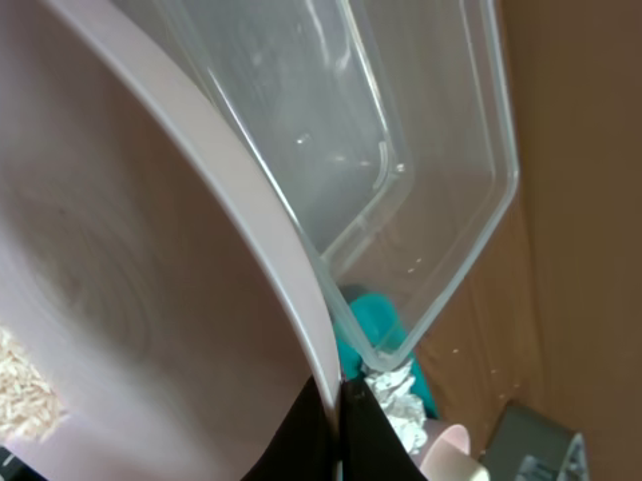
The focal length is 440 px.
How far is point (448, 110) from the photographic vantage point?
1.000 feet

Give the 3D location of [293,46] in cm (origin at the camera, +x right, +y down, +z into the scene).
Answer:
(-1.7, -12.5, 28.0)

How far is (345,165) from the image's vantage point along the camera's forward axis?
0.333 m

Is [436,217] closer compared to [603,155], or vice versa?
[436,217]

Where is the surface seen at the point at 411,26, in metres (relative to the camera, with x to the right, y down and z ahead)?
(0.059, -0.139, 0.279)

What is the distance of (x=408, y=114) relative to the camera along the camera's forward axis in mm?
339

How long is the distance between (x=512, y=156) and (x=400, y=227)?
0.128 m

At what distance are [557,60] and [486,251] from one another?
22.8 centimetres

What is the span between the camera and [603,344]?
25.56 inches

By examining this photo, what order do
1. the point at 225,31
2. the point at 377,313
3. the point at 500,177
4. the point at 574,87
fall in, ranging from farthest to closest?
1. the point at 574,87
2. the point at 377,313
3. the point at 500,177
4. the point at 225,31

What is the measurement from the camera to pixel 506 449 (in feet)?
2.124

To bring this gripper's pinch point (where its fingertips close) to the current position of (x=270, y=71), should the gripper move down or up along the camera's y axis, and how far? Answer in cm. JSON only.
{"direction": "up", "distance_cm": 14.0}

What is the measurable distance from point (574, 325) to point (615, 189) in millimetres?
265

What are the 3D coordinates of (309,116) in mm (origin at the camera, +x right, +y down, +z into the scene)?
(-8, -85, 301)

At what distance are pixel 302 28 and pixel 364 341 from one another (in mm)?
202

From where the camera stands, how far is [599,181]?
1.663ft

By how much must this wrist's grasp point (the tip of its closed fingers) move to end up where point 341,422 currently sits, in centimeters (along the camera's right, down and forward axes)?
(0.1, -0.2, -1.8)

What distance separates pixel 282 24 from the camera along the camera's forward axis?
27.1cm

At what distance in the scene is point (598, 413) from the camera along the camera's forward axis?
75.2cm

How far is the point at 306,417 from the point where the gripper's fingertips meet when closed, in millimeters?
24

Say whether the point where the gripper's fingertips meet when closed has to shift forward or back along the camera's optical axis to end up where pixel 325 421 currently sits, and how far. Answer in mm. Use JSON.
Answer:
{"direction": "back", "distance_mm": 22}

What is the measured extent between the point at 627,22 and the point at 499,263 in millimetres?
295

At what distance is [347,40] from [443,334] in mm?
334

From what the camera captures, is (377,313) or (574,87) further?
(574,87)

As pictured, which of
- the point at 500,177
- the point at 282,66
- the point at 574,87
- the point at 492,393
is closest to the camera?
the point at 282,66

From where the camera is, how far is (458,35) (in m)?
0.260

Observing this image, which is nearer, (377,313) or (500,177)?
(500,177)
